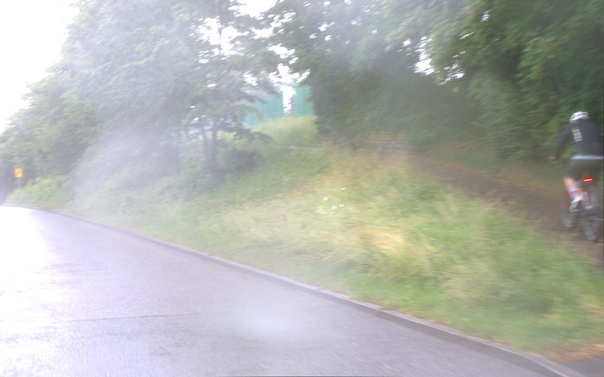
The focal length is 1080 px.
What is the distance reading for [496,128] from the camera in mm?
29238

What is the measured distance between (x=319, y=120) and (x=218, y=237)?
2420 centimetres

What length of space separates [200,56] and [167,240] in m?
10.9

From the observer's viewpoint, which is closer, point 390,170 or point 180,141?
point 390,170

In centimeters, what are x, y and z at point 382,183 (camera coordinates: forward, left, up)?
(1836, -140, 1)

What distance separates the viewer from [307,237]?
15290 mm

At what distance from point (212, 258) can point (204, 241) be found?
7.58 ft

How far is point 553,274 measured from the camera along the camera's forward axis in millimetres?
9562

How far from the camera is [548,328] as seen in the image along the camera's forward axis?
8.36 metres

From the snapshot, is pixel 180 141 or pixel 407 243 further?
pixel 180 141

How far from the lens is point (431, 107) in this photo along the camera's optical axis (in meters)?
30.1

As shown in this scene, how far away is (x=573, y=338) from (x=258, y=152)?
75.9 ft

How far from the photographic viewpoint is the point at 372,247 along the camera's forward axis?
1333 cm

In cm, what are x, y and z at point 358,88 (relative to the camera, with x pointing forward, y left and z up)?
(3698, -201, 328)

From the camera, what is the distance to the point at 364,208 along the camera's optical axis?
16.5m

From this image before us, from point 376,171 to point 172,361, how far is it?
10.9 m

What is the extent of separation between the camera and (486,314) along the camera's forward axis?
9.18 meters

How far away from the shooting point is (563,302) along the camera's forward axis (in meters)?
9.18

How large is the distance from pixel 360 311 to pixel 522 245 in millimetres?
2119

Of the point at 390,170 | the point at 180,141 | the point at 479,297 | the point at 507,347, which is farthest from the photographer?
the point at 180,141

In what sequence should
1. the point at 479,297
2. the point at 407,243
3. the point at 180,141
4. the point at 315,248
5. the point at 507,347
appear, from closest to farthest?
the point at 507,347 < the point at 479,297 < the point at 407,243 < the point at 315,248 < the point at 180,141

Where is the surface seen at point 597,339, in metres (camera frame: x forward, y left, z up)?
(8.05, -2.22, -1.15)

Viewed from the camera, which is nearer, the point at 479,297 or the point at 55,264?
the point at 479,297
